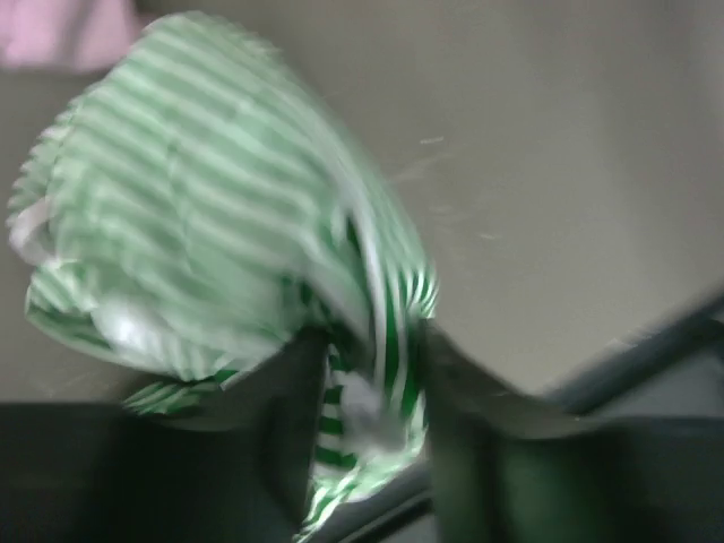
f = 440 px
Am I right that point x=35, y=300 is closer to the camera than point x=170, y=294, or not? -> no
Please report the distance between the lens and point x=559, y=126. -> It's roughly 28.4 centimetres from the lens.
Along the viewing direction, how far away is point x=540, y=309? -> It's 30.6 centimetres away.
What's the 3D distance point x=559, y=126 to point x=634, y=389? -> About 21.0 centimetres.
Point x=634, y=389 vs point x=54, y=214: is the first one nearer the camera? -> no
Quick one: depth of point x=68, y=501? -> It's roughly 3.1 centimetres from the lens.
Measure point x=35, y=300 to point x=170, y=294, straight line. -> 9.7 centimetres or so.
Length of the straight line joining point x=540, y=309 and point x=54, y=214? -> I'd say 28.8 centimetres.
